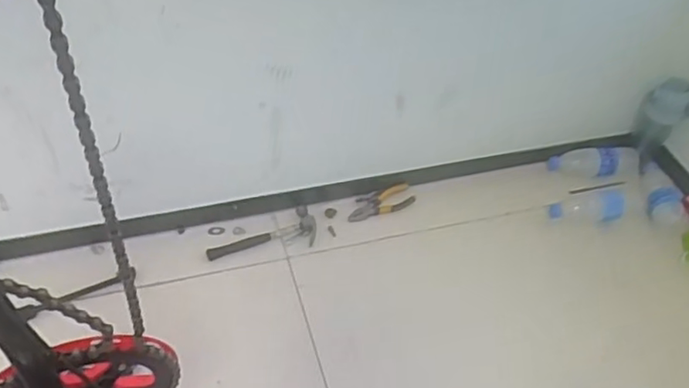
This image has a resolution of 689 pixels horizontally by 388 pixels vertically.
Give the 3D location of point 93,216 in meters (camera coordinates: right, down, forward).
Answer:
(-0.475, 0.043, 1.164)

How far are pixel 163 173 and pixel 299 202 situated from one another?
1.029 feet

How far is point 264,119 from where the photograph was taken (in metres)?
1.11

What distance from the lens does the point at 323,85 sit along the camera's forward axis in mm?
1138

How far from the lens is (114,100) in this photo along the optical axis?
3.279ft

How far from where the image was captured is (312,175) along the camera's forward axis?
1279mm

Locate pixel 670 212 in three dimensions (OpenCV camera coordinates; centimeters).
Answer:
(67.1, 3.7, 127.0)

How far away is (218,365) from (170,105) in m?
0.45

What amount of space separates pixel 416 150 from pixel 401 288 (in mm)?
333

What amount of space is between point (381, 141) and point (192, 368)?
577mm

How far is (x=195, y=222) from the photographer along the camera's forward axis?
1.29 metres

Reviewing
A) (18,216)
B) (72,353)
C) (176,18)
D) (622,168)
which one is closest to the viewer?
(72,353)

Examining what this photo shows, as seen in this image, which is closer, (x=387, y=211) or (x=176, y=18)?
(x=176, y=18)

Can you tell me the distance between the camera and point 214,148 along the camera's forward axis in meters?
1.14

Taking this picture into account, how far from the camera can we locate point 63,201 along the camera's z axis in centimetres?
112.7

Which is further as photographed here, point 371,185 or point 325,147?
point 371,185

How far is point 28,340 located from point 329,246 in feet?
2.74

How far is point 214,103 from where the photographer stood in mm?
1056

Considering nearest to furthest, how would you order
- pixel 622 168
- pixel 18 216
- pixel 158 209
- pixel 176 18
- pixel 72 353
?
pixel 72 353 < pixel 176 18 < pixel 18 216 < pixel 158 209 < pixel 622 168

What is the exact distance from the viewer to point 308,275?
3.937 feet

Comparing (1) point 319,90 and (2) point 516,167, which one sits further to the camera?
(2) point 516,167

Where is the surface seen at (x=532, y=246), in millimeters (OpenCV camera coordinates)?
(409, 113, 1342)

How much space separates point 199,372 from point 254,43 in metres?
0.56
